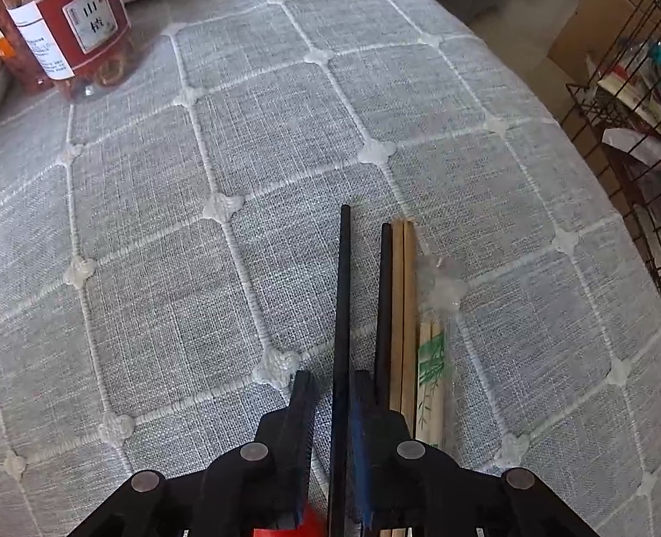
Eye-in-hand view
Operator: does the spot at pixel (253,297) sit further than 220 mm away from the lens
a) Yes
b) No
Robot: b)
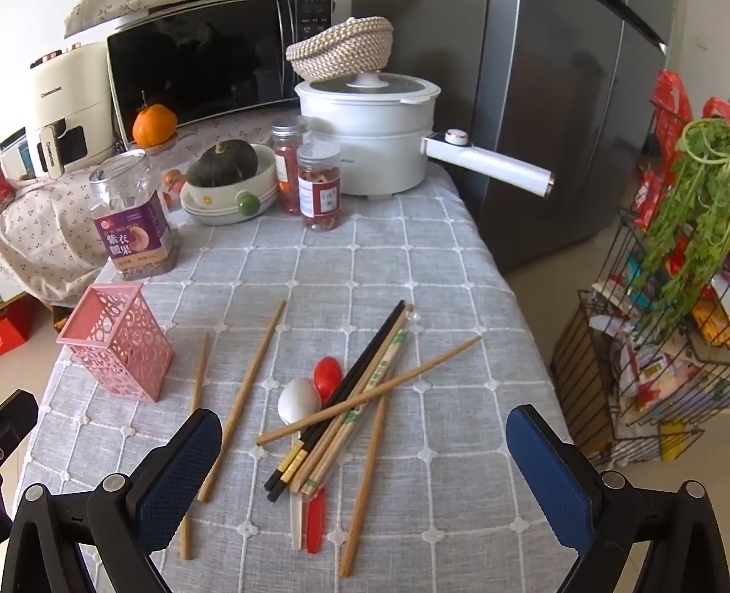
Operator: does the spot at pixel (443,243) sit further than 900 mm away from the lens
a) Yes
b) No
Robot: b)
